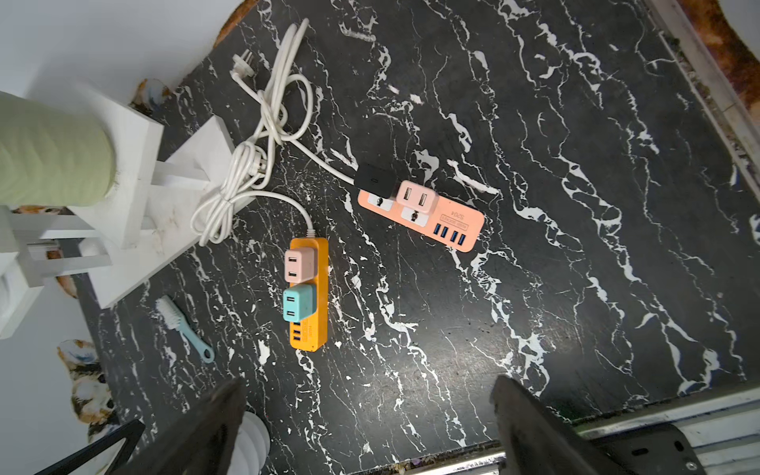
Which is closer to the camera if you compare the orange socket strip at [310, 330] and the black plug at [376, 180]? the black plug
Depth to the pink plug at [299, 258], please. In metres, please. 0.342m
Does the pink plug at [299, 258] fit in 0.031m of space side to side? no
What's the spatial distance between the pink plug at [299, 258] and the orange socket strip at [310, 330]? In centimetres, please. 11.7cm
